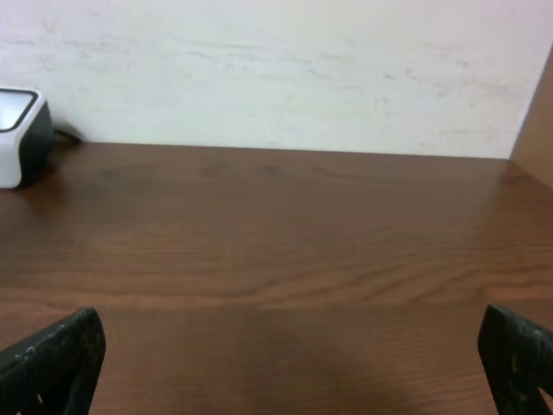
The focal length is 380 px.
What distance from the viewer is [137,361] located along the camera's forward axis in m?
0.266

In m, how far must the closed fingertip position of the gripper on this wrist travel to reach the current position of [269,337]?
0.210

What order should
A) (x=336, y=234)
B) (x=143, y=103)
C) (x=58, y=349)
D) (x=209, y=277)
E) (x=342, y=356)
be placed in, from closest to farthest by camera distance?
(x=58, y=349) → (x=342, y=356) → (x=209, y=277) → (x=336, y=234) → (x=143, y=103)

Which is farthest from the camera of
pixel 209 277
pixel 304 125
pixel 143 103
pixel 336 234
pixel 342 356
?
pixel 304 125

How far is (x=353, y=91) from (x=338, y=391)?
1.513 ft

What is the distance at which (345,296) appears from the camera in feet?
1.111

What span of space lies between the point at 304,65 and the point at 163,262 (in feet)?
1.197

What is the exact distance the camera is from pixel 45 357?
0.244 feet

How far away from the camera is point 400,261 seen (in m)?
0.392

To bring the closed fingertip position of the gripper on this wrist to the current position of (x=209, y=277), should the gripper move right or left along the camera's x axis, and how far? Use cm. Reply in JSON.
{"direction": "left", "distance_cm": 6.4}

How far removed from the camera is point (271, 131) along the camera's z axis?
0.606m

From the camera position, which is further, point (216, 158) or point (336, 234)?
point (216, 158)

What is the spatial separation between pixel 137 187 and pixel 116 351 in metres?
0.248

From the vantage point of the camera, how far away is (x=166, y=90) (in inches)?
21.72

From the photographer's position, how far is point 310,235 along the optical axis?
418 mm

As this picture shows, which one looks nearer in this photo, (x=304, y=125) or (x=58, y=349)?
(x=58, y=349)

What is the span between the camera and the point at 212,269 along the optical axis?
0.357 m

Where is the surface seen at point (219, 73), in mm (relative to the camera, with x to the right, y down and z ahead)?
(-83, -197, 549)

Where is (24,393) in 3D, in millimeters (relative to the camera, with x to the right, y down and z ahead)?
(-45, 33, 68)

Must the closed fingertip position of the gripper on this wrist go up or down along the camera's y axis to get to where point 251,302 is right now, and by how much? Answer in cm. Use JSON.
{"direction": "down", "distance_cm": 4.8}

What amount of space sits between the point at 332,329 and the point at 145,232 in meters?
0.219

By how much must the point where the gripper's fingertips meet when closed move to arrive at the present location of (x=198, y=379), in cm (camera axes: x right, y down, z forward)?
(-5.5, 8.4, 16.3)

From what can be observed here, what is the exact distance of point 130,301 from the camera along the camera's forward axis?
31.4 cm

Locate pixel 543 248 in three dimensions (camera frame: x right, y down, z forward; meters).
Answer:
(0.321, 0.049, 0.438)

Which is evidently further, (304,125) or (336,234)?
(304,125)

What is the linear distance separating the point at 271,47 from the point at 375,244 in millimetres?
323

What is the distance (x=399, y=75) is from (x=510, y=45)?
188 mm
